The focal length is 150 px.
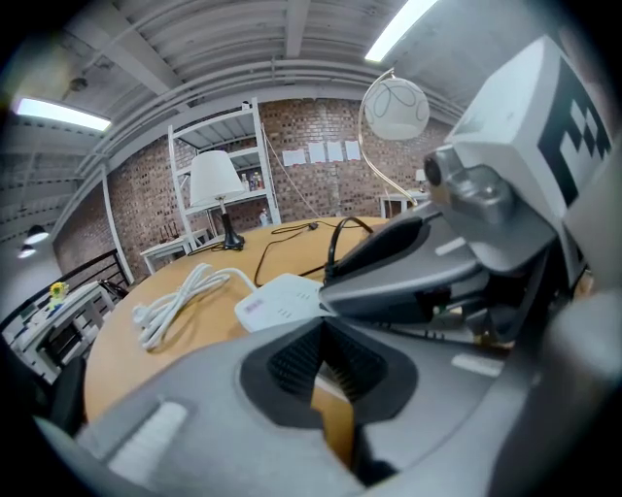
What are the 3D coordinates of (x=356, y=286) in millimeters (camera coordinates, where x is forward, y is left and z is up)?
(77, -22, -22)

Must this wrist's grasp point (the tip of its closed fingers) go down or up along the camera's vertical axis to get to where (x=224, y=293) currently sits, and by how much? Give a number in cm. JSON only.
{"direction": "down", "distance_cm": 2.8}

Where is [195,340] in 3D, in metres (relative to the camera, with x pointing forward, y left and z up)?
(0.127, 0.143, -0.112)

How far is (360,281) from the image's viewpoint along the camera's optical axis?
7.7 centimetres

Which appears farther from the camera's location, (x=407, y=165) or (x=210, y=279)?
(x=407, y=165)

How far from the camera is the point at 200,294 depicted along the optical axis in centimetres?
22.0

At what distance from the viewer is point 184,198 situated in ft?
4.771

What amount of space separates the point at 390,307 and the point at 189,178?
89.51 inches

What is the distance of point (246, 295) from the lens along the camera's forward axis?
8.26 inches

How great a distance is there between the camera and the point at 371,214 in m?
2.170

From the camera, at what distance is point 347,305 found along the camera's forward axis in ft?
0.270

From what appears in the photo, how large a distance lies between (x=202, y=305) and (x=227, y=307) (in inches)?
2.15

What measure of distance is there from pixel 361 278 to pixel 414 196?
83.16 inches

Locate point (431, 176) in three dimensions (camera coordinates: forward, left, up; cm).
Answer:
(6.6, -6.7, 4.1)

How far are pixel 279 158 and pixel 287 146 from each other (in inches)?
7.54

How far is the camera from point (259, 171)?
159.3 cm

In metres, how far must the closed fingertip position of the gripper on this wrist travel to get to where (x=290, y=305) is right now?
0.041

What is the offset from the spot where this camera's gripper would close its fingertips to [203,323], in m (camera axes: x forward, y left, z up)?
(0.044, 0.159, -0.051)

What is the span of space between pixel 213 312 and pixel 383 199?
2398mm

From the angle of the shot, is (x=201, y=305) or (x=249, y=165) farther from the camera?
(x=249, y=165)

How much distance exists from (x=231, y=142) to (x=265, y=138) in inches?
16.64

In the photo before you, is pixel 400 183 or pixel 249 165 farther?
pixel 400 183

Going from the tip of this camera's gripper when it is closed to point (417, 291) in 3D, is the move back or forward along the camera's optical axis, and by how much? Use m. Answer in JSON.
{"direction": "back", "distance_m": 0.059}

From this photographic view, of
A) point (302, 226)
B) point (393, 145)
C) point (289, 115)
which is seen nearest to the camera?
point (302, 226)

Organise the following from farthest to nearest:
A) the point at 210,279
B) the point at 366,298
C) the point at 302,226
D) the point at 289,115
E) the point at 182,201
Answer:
the point at 289,115 > the point at 182,201 > the point at 302,226 > the point at 210,279 > the point at 366,298

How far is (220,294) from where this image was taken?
218 mm

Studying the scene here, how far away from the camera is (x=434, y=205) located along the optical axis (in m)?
0.078
